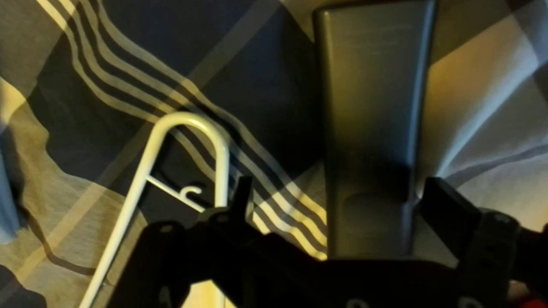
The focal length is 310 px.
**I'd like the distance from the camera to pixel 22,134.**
Somewhere near 19.9 cm.

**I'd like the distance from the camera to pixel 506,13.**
Somewhere near 12.8 cm.

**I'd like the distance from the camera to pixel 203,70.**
Somewhere near 15.5 cm.

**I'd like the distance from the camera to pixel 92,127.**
Somewhere near 17.9 cm.

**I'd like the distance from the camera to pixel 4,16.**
Somewhere near 17.1 cm.

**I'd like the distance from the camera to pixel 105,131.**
Somewhere near 17.9 cm.

